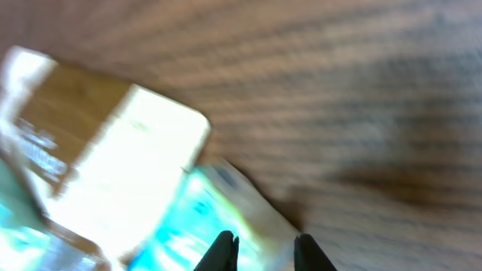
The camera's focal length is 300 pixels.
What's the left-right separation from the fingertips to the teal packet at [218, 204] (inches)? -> Left: 0.9 inches
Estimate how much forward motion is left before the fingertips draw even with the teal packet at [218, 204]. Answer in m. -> 0.027 metres
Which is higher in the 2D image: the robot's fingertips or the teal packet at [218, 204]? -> The teal packet at [218, 204]
